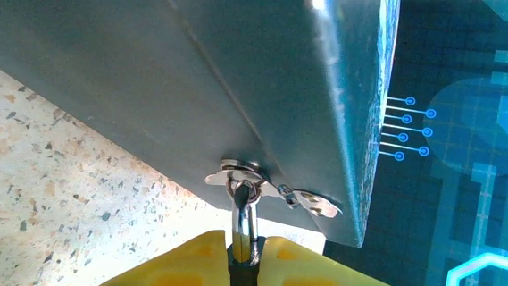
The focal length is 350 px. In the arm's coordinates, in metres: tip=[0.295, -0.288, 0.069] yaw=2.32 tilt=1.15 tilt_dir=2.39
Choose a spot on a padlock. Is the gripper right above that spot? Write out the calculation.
Padlock: pixel (243, 225)
Where the gripper would land: (89, 200)
Gap right in the picture ≈ -0.005 m, ignoring height (the point only appears right of the landing spot because of the viewpoint)
Gap up in the picture ≈ 0.014 m, ignoring height (the point only appears below the landing spot because of the viewpoint)
Picture right, in the arm's axes = (cos(yaw), sin(yaw)) = (cos(2.32), sin(2.32)) = (-0.681, 0.732)
Picture up, in the arm's axes = (-sin(yaw), cos(yaw)) = (-0.732, -0.681)
Move = gap right × picture right + gap up × picture up = -0.005 × (-0.681, 0.732) + 0.014 × (-0.732, -0.681) = (-0.007, -0.013) m
Goal = tip + move = (0.295, -0.288) + (-0.007, -0.013) = (0.288, -0.301) m
Length of the move = √((-0.007)² + (-0.013)²) = 0.015 m
Lined up (within 0.02 m)? 0.015 < 0.02, so yes
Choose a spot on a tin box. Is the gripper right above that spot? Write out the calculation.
Tin box: pixel (222, 29)
Where the gripper would land: (89, 200)
Gap right in the picture ≈ -0.021 m, ignoring height (the point only appears right of the landing spot because of the viewpoint)
Gap up in the picture ≈ 0.062 m
Picture right, in the arm's axes = (cos(yaw), sin(yaw)) = (cos(2.32), sin(2.32)) = (-0.681, 0.732)
Picture up, in the arm's axes = (-sin(yaw), cos(yaw)) = (-0.732, -0.681)
Move = gap right × picture right + gap up × picture up = -0.021 × (-0.681, 0.732) + 0.062 × (-0.732, -0.681) = (-0.031, -0.058) m
Goal = tip + move = (0.295, -0.288) + (-0.031, -0.058) = (0.264, -0.346) m
Length of the move = √((-0.031)² + (-0.058)²) = 0.066 m
Lined up (within 0.02 m)? 0.066 ≥ 0.02, so no
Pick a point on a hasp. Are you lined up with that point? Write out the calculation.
Hasp: pixel (242, 178)
Where the gripper would land: (89, 200)
Gap right in the picture ≈ 0.009 m
Gap up in the picture ≈ 0.018 m
Picture right, in the arm's axes = (cos(yaw), sin(yaw)) = (cos(2.32), sin(2.32)) = (-0.681, 0.732)
Picture up, in the arm's axes = (-sin(yaw), cos(yaw)) = (-0.732, -0.681)
Move = gap right × picture right + gap up × picture up = 0.009 × (-0.681, 0.732) + 0.018 × (-0.732, -0.681) = (-0.019, -0.006) m
Goal = tip + move = (0.295, -0.288) + (-0.019, -0.006) = (0.276, -0.294) m
Length of the move = √((-0.019)² + (-0.006)²) = 0.01992 m
Lined up (within 0.02 m)? 0.01992 < 0.02, so yes
